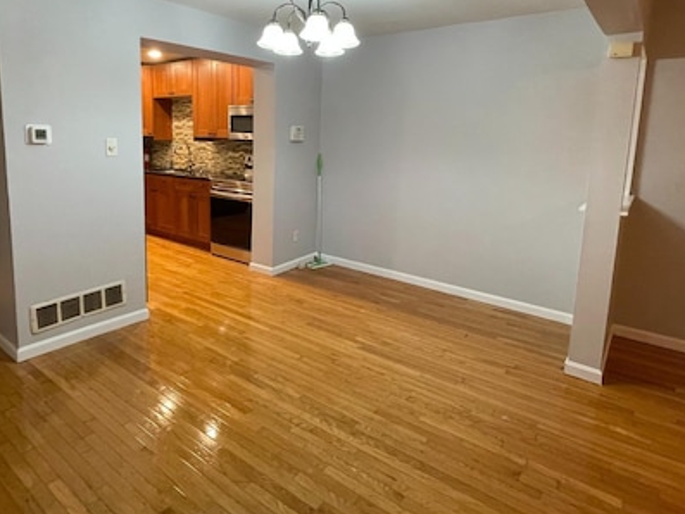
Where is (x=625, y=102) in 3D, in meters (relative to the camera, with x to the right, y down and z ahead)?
(1.57, -0.89, 2.58)

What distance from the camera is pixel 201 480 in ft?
6.46

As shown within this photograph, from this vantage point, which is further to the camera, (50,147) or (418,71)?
(418,71)

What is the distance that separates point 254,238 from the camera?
15.2 feet

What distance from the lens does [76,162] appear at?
8.94ft

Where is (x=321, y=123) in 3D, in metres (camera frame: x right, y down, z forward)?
(-0.25, -1.50, 4.74)

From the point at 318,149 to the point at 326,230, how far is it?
917 millimetres

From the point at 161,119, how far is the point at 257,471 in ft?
17.8

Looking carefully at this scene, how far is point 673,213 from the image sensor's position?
3.40 m

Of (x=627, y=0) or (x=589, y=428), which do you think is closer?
(x=627, y=0)

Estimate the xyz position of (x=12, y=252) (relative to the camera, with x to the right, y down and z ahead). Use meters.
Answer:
(-2.03, -0.03, 2.54)

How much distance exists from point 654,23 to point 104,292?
4.34m

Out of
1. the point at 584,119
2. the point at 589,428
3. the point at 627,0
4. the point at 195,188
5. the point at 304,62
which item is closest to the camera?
the point at 627,0

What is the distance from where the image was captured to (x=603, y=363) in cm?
305

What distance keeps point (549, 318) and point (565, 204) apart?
3.09 feet

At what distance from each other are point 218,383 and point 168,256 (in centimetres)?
287

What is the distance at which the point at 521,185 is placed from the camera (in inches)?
150

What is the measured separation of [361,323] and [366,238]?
1.37m

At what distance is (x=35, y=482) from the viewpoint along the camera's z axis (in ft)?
6.11

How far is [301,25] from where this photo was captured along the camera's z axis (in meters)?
3.51

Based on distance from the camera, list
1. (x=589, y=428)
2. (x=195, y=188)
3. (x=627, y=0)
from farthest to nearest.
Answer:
1. (x=195, y=188)
2. (x=589, y=428)
3. (x=627, y=0)

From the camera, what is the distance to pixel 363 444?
229 cm
